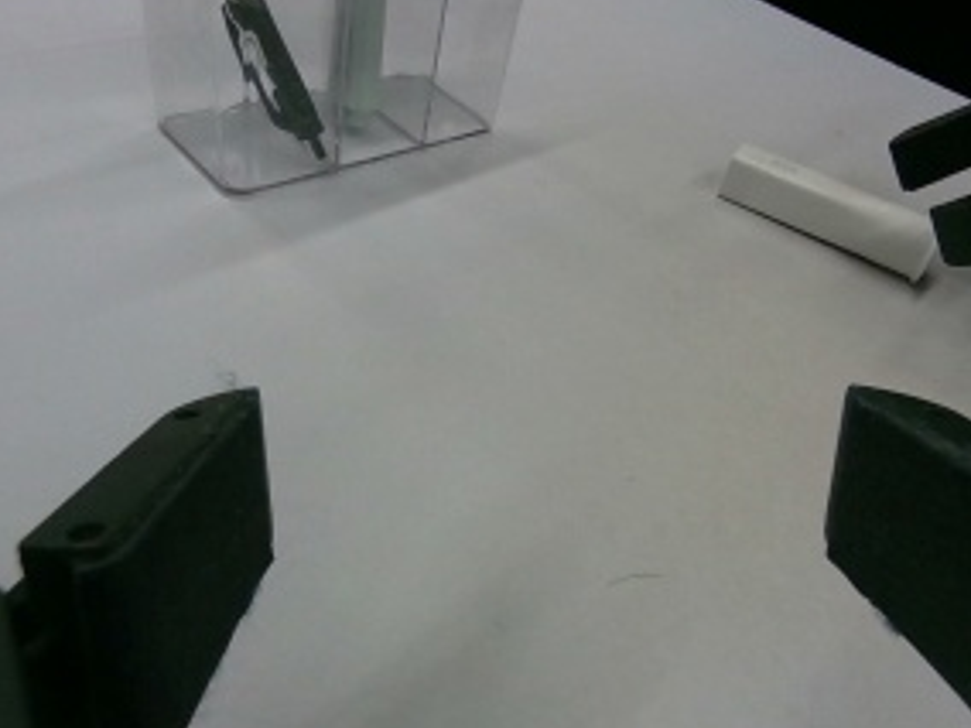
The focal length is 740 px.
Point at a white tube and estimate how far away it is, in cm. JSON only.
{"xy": [781, 189], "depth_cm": 31.0}
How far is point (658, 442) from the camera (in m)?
0.215
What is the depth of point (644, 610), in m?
0.176
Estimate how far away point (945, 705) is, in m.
0.173
